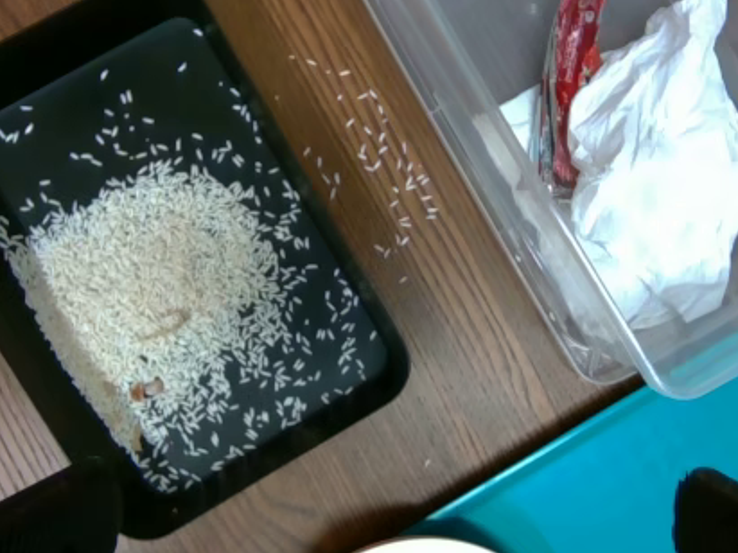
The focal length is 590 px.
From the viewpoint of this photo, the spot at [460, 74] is 31 cm away.
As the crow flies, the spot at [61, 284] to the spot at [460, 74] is 26 cm.
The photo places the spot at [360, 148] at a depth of 36 cm.
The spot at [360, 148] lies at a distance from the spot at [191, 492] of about 23 cm.
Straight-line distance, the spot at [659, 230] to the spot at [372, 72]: 20 cm.
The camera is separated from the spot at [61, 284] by 35 cm.
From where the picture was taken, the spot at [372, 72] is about 36 cm away.
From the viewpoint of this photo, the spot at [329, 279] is 36 cm away.
